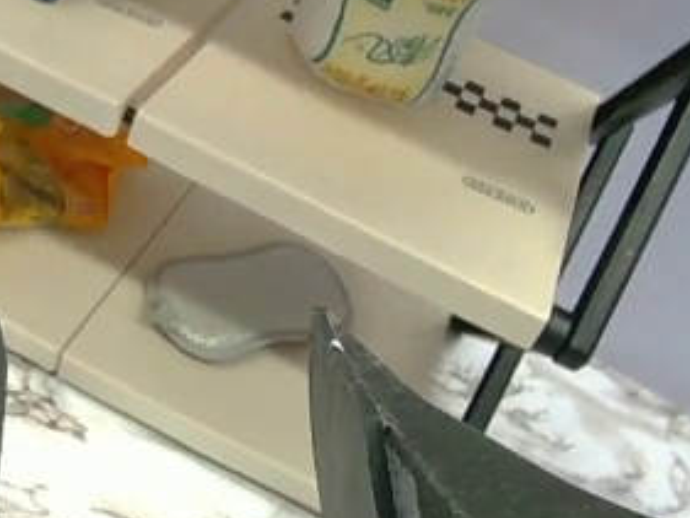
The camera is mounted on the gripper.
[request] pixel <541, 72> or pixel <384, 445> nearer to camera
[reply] pixel <384, 445>
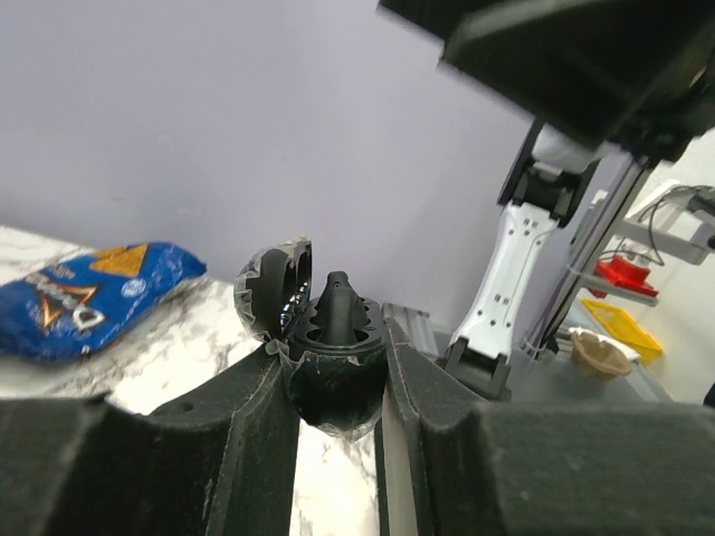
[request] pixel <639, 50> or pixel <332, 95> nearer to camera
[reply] pixel <639, 50>
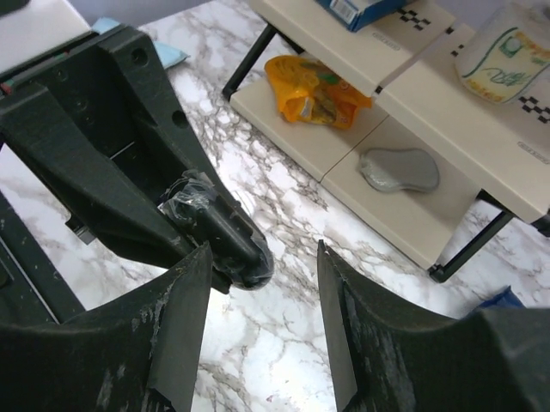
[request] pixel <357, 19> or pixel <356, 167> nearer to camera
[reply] pixel <357, 19>
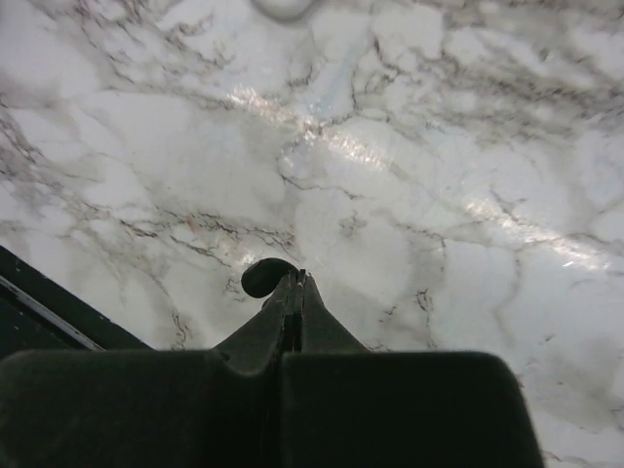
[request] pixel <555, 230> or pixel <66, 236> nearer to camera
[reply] pixel <555, 230>
